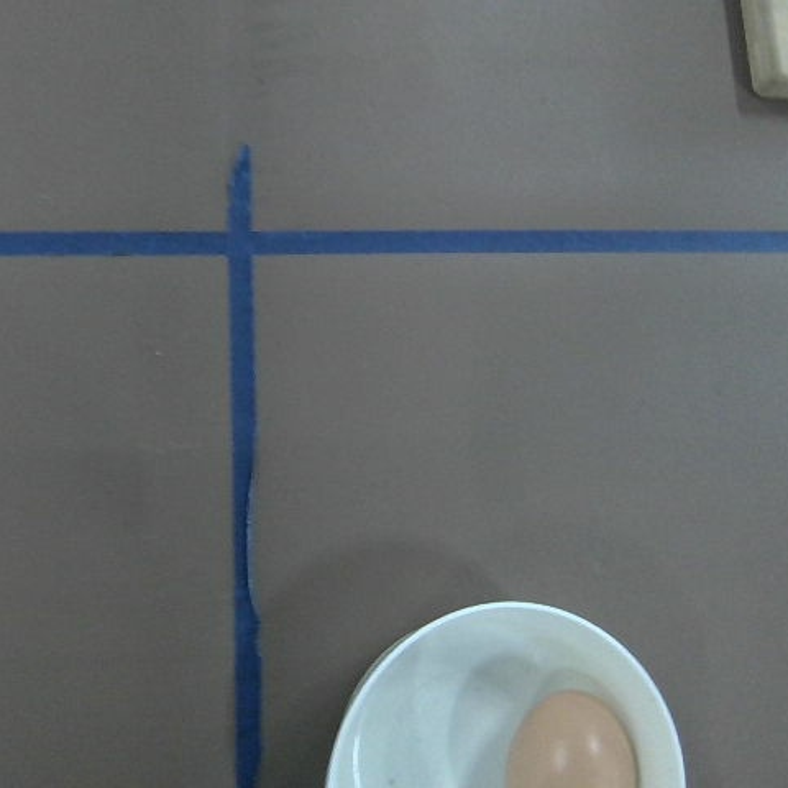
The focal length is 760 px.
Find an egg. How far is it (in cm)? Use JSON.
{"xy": [570, 742], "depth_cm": 27.6}
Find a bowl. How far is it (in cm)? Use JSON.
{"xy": [435, 713], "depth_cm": 28.4}
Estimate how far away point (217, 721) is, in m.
0.279
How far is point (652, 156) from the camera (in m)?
0.338
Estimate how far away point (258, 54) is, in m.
0.319
